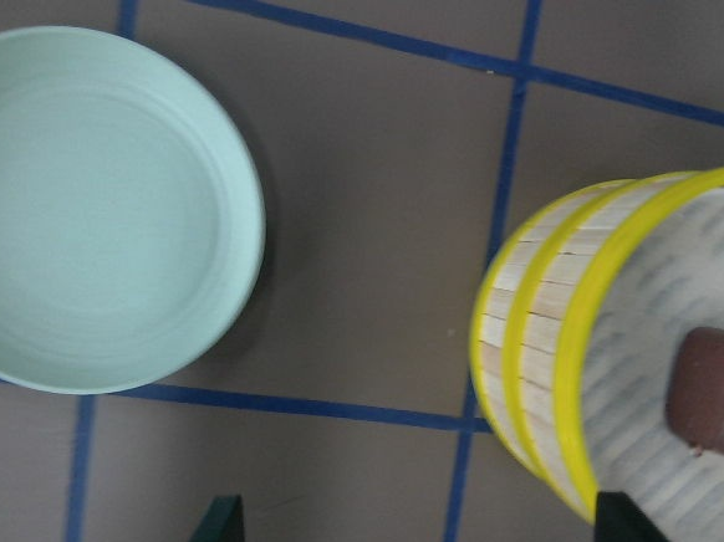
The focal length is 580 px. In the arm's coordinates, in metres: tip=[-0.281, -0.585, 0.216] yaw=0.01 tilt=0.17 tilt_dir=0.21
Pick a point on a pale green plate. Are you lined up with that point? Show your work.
Pale green plate: at (116, 211)
Spot straight below the gripper: (333, 365)
Offset right in the image ≈ -0.130 m
Offset up in the image ≈ 0.097 m
Image right, in the arm's axes = (cos(yaw), sin(yaw)) = (cos(0.01), sin(0.01)) = (1.000, 0.010)
Image up, in the arm's axes = (-sin(yaw), cos(yaw)) = (-0.010, 1.000)
Move = offset right * image right + offset up * image up = -0.130 * (1.000, 0.010) + 0.097 * (-0.010, 1.000) = (-0.131, 0.096) m
Target = tip + move = (-0.281, -0.585) + (-0.131, 0.096) = (-0.412, -0.489) m
Length of the move = sqrt((-0.131)^2 + 0.096^2) = 0.162 m
Lined up (within 0.02 m)? 0.162 >= 0.02, so no
